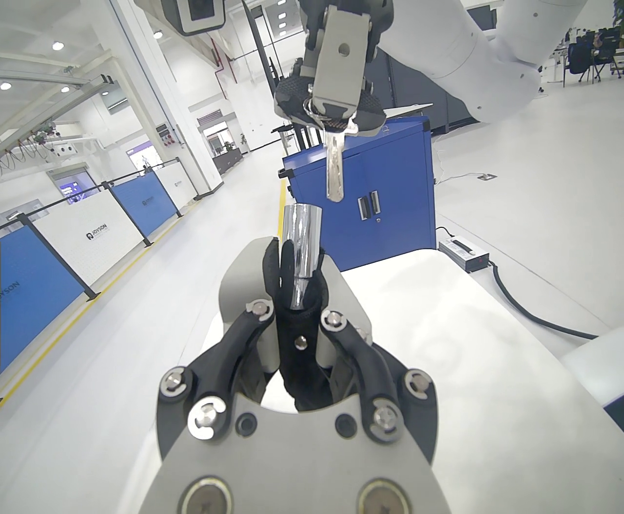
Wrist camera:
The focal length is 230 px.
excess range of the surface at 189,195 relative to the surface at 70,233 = 2.70 metres
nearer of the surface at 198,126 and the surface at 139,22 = The surface at 139,22
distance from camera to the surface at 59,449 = 1.13 metres
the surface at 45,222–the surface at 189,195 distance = 3.20 metres
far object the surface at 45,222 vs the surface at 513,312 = The surface at 45,222
